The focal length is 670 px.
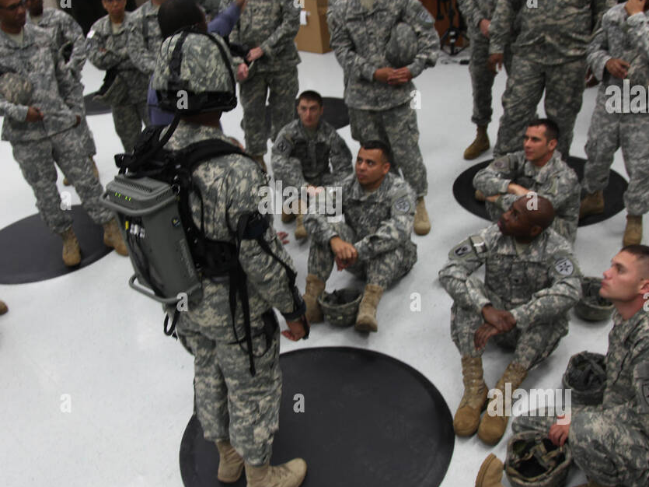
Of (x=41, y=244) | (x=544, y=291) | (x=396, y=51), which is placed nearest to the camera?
(x=544, y=291)

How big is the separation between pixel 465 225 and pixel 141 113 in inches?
99.2

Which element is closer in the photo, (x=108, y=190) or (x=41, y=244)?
(x=108, y=190)

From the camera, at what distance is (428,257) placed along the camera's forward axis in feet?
13.4

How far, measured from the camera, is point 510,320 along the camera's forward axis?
2.73 meters

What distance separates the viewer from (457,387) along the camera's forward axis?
3082 mm

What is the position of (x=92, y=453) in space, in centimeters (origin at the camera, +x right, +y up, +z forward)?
(-104, -94, 299)

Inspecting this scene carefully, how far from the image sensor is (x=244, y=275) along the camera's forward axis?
227cm

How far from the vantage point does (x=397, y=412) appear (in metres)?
2.98

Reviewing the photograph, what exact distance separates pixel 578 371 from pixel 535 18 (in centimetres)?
223

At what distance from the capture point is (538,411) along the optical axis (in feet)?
8.98

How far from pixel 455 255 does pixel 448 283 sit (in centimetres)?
16

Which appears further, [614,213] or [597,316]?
[614,213]

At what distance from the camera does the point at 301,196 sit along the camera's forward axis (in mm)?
4112

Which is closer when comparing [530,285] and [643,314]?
[643,314]

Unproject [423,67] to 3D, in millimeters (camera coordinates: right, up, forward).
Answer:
(603, 1071, 4114)

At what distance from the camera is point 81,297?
13.7ft

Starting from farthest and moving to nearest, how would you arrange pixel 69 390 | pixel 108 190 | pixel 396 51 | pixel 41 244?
pixel 41 244, pixel 396 51, pixel 69 390, pixel 108 190

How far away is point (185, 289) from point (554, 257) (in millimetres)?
1607

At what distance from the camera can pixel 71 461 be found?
296 centimetres

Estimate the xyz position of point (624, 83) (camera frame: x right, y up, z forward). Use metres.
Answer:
(1.62, 0.87, 3.70)

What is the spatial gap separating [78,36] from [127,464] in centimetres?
288

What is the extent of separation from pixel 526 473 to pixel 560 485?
0.12 metres
